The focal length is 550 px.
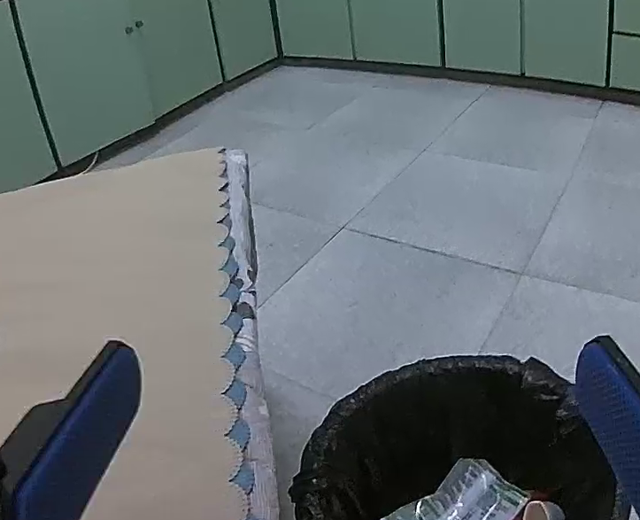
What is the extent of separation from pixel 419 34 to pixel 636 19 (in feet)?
3.160

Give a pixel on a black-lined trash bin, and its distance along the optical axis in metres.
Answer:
(438, 375), 0.636 metres

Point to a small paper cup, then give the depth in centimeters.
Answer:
(544, 516), 52.9 centimeters

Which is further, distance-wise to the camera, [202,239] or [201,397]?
[202,239]

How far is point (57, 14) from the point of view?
1681mm

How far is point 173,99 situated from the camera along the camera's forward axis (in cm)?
225.2

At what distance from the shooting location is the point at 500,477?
63.6 cm

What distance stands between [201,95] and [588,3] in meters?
1.741

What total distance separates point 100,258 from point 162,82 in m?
1.859

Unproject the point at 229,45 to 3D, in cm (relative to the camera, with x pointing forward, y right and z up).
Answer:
(243.3, -44.5, 101.0)

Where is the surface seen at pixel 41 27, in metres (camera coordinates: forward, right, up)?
(1.648, -1.029, 0.799)

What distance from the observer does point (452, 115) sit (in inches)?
77.38

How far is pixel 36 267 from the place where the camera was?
0.545 m

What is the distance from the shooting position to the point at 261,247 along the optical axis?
1.444 metres

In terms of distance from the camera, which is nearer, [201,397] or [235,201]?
[201,397]

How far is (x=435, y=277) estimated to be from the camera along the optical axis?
4.075 feet

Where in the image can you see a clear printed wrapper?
(451, 510)

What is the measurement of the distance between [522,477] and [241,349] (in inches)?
17.44

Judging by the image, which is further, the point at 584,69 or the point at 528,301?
the point at 584,69

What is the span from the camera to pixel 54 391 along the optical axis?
39.5 centimetres
